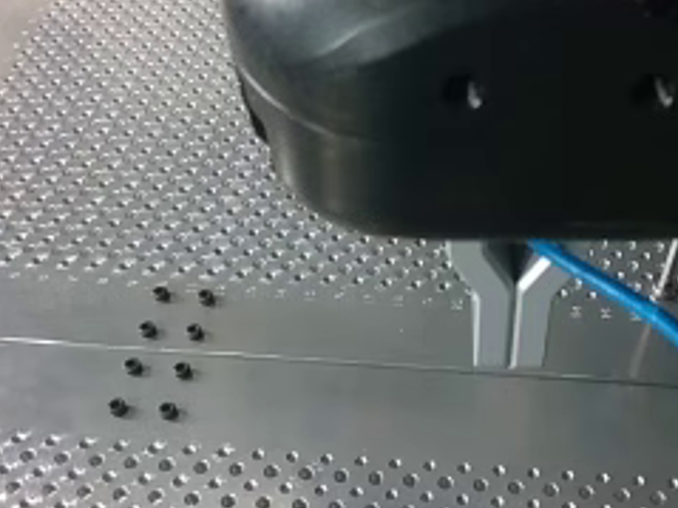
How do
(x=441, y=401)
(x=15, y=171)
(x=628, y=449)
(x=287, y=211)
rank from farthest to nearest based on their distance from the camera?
(x=15, y=171)
(x=287, y=211)
(x=441, y=401)
(x=628, y=449)

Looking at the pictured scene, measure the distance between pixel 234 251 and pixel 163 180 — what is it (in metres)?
0.10

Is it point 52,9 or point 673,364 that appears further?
point 52,9

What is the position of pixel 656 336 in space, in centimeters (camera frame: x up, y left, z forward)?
(-5.3, -20.6, 54.0)

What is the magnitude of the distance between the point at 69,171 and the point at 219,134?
115 millimetres

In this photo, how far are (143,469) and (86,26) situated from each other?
475 mm

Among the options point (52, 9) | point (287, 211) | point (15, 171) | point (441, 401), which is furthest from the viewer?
point (52, 9)

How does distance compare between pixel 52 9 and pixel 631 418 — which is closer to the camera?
pixel 631 418

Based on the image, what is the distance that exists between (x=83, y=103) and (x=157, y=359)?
0.932 ft

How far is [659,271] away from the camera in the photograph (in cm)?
57.8

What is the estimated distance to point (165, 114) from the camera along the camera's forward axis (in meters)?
0.73

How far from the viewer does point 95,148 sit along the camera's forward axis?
2.322 feet

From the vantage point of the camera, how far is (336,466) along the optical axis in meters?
0.49

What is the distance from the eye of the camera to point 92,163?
2.281ft

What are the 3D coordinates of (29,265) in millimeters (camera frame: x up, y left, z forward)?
(-9, 210, 624)

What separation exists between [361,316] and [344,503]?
0.14 m

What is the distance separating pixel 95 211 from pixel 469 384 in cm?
30.8

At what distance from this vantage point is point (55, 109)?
2.446ft

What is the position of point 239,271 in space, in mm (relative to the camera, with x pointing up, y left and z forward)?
(-12, 68, 606)

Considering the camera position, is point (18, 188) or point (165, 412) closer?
point (165, 412)

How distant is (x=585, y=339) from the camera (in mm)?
543

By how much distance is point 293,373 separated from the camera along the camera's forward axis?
1.779 ft

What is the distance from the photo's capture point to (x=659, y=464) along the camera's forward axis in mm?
476
